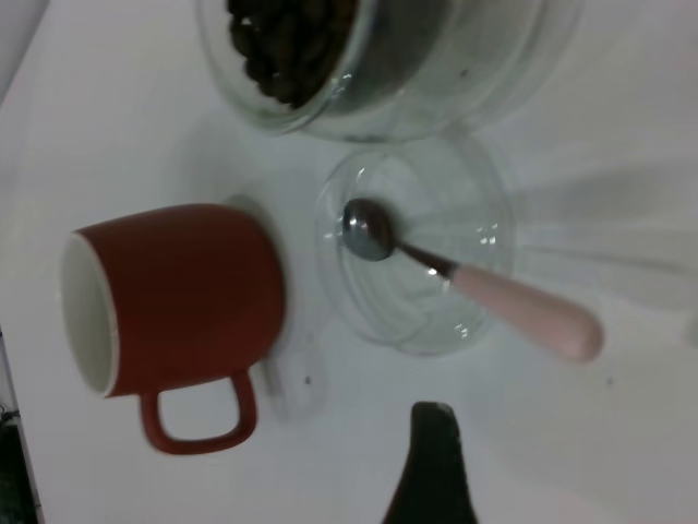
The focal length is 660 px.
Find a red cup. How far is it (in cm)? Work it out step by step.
Position in the image: (172, 289)
Opposite edges: (161, 210), (195, 453)
Size in the image = √((195 - 161)² + (453 - 210)²) = 245 px
True size ≈ 12.0 cm
Depth = focal length × true size / size in the image = 660 × 12.0 / 245 = 32.3 cm
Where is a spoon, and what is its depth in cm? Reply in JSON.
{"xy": [551, 321], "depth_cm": 16.8}
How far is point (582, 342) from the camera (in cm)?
16.0
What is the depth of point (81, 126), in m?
0.53
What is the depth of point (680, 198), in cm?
18.5
